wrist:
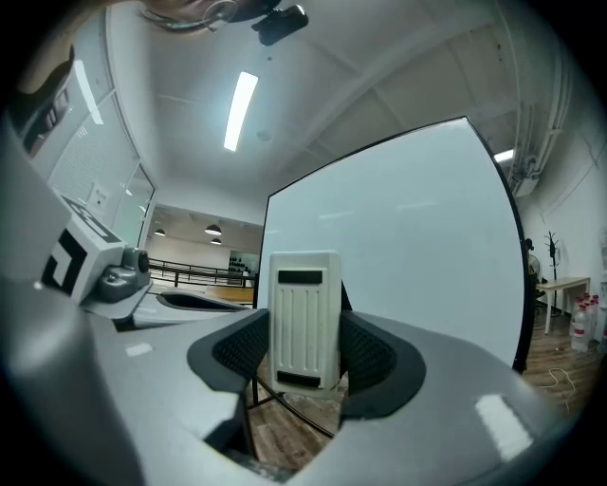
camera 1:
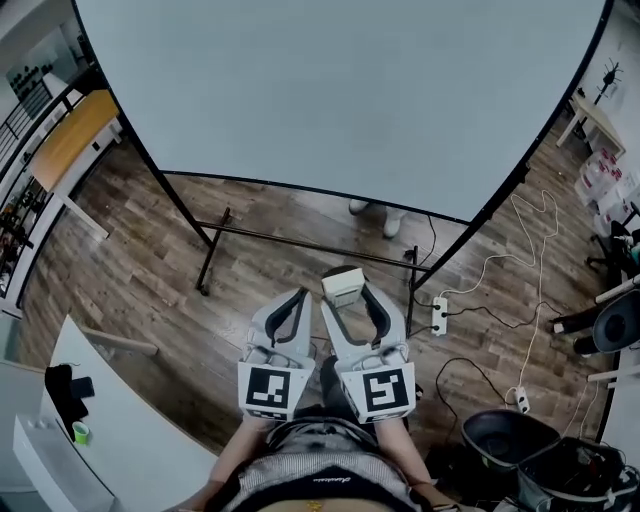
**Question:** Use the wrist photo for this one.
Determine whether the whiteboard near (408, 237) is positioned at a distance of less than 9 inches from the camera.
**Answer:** no

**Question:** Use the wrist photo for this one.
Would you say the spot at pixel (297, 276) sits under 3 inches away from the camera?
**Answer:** no

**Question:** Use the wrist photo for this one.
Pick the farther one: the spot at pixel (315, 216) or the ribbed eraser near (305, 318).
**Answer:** the spot at pixel (315, 216)

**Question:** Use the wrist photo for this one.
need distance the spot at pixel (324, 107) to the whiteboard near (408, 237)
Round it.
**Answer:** 109 inches

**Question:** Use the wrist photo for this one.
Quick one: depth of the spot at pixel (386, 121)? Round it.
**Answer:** 82 inches

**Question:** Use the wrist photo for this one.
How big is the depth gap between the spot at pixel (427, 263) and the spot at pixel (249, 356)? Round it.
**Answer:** 12 inches

